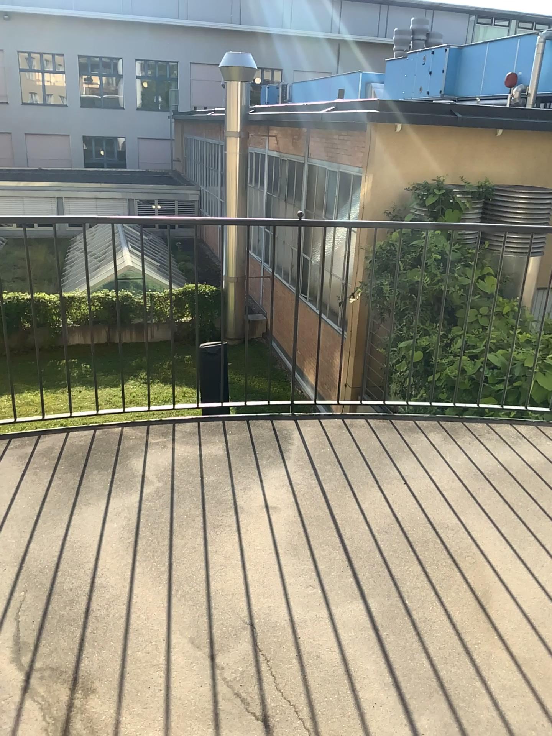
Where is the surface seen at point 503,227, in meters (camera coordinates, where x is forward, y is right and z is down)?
(3.06, 1.13, -0.69)

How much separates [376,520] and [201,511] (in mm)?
694

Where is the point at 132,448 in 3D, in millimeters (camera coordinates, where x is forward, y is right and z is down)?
(2867, -677, 386)

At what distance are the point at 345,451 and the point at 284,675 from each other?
134cm

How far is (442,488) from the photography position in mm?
2645

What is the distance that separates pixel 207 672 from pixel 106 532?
2.44 feet

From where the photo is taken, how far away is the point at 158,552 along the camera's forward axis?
86.1 inches

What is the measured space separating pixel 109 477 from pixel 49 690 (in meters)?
1.05

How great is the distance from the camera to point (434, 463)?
2859 mm

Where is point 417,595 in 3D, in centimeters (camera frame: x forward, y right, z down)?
(205, 47, 77)

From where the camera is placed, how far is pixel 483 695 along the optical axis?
1.69m

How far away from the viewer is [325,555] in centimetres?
222

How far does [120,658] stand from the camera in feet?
5.77

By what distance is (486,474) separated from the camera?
277 centimetres

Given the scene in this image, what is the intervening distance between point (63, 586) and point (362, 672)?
0.99m

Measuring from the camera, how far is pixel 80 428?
3.02m

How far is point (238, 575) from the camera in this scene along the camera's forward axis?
6.88ft

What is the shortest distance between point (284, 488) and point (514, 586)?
0.96 metres
